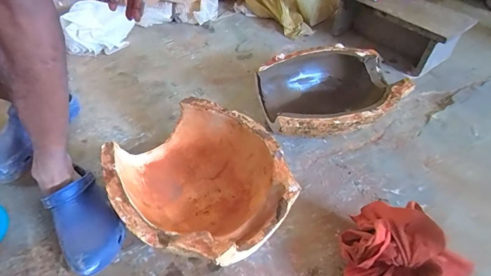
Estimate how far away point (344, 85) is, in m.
0.745
